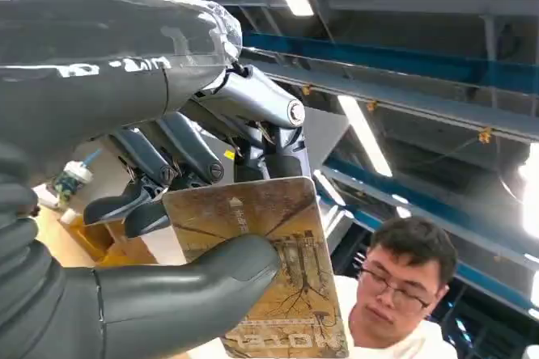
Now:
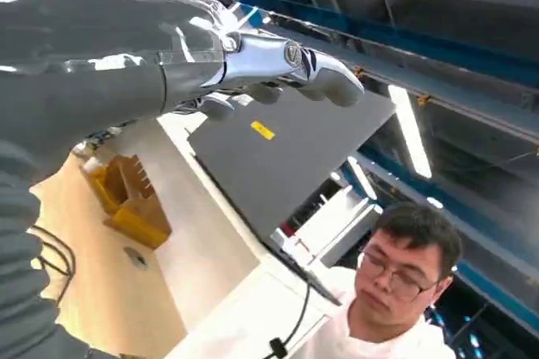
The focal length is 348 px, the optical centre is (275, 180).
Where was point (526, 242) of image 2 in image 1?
[487, 222]
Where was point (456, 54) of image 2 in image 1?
[393, 60]
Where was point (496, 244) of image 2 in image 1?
[461, 228]
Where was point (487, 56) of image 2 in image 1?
[420, 59]
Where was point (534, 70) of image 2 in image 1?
[462, 66]
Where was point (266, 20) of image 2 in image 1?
hidden
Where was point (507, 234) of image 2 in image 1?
[469, 216]
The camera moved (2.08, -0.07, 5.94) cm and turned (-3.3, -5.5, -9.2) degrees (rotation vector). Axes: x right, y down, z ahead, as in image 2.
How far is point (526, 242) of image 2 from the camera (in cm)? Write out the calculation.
Same point in image 1: (487, 222)
Lens distortion: small
Corrected for the turn = (487, 222) rotated by (3.3, 5.5, 9.2) degrees = (525, 242)
Shift in x = 525 - 526 = -1 px, too small to triangulate
Depth ≈ 313.5 cm
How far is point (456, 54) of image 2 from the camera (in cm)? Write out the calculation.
Same point in image 1: (393, 60)
Lens distortion: small
Corrected for the turn = (393, 60) rotated by (3.3, 5.5, 9.2) degrees = (455, 56)
Shift in y = 56 - 54 = 2 px, too small to triangulate
Depth ≈ 230.8 cm
